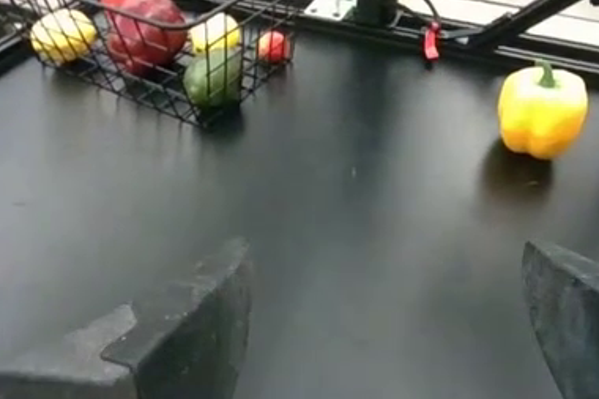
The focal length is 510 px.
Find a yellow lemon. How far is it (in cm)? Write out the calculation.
Location: (65, 32)
Edge pixels: (33, 48), (93, 24)
Span in the image = √((93 − 33)² + (48 − 24)²) = 65 px
True span ≈ 6.7 cm
Depth = focal length × true span / span in the image = 510 × 6.7 / 65 = 52.6 cm
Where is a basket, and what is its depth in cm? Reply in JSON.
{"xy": [111, 41], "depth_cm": 54.0}
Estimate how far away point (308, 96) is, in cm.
54.7
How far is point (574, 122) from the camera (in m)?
0.450
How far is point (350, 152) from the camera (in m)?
0.482
